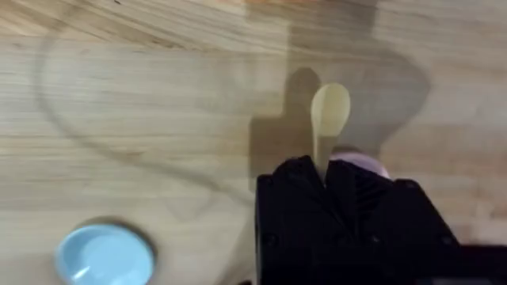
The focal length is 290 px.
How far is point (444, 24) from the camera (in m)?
0.206
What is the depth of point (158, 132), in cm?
22.2
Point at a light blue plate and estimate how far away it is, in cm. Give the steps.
Pixel: (104, 253)
Edges: (55, 254), (152, 254)
Size in the image = 152 - 55 = 97 px
Real size ≈ 8.1 cm
Depth = focal length * real size / size in the image = 290 * 8.1 / 97 = 24.2 cm
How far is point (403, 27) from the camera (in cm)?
20.5
